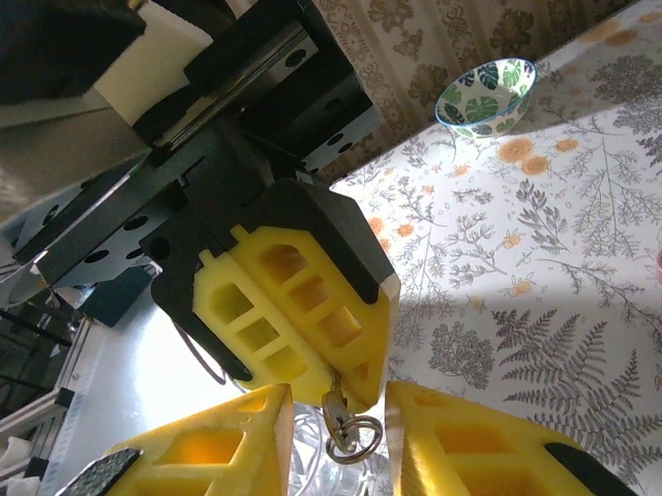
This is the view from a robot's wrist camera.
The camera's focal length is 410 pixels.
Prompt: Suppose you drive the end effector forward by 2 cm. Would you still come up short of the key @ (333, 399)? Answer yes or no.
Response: no

